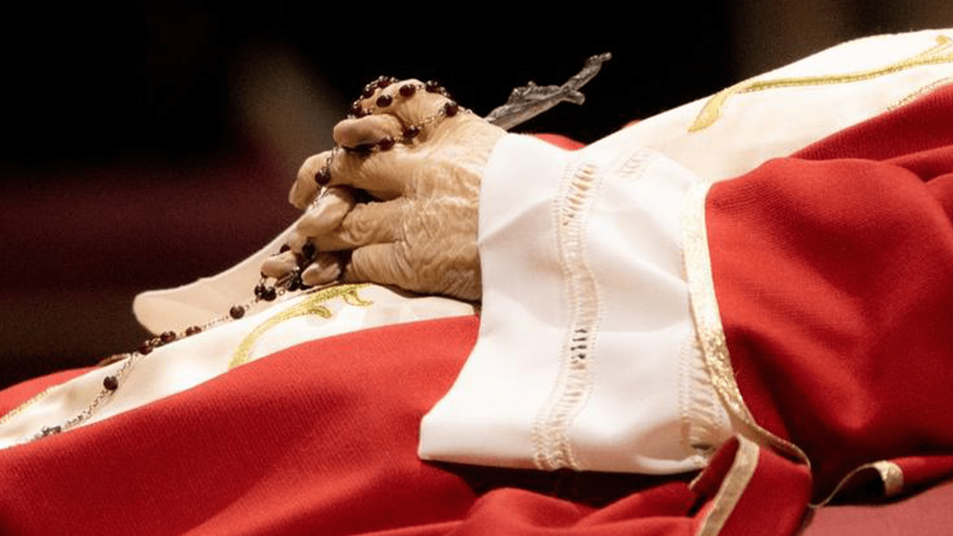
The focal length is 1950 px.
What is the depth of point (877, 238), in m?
1.14
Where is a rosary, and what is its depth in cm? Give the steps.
Position in the image: (291, 282)
Edges: (24, 439), (605, 53)
Size in pixels = sqrt((605 - 24)^2 + (439 - 53)^2) = 698 px
Actual size ≈ 51.1 cm
Distance = focal length * actual size / size in pixels = 1950 * 51.1 / 698 = 142.8 cm
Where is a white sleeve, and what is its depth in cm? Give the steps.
Position in the image: (579, 319)
Edges: (577, 468), (585, 148)
Size in pixels = sqrt((585 - 577)^2 + (468 - 148)^2) = 320 px
Actual size ≈ 19.4 cm
Distance = focal length * actual size / size in pixels = 1950 * 19.4 / 320 = 118.2 cm
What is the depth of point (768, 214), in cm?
117.4
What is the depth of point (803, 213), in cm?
115.9
